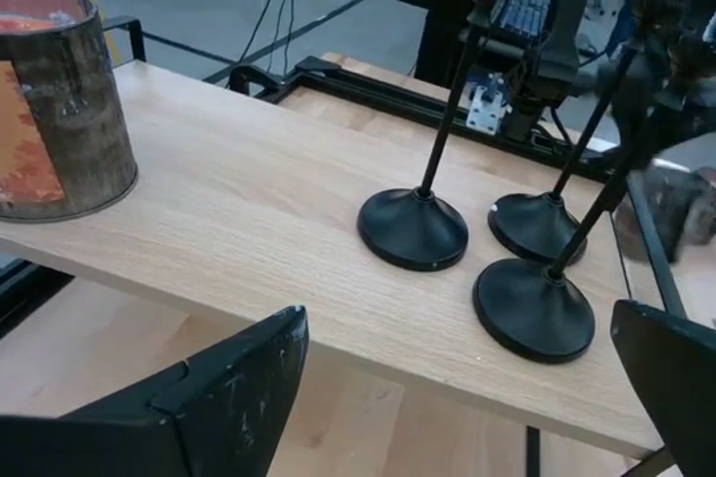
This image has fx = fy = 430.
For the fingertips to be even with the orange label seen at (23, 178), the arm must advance 0.090 meters.
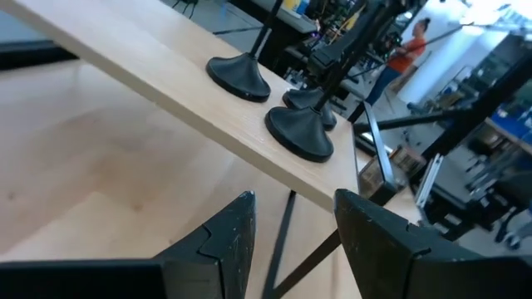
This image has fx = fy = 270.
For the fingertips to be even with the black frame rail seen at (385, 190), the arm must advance 0.060 meters.
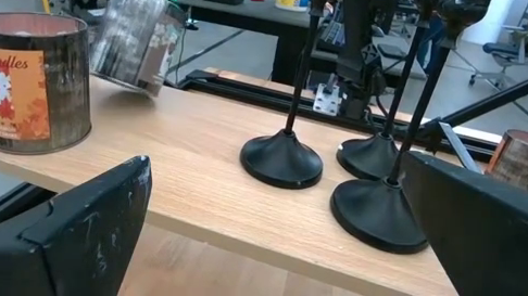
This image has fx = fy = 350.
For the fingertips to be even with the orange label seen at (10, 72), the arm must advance 0.121 meters.
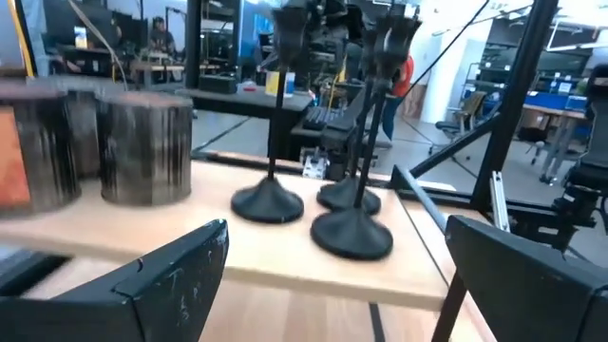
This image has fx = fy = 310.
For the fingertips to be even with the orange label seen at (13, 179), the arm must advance 0.099 meters.
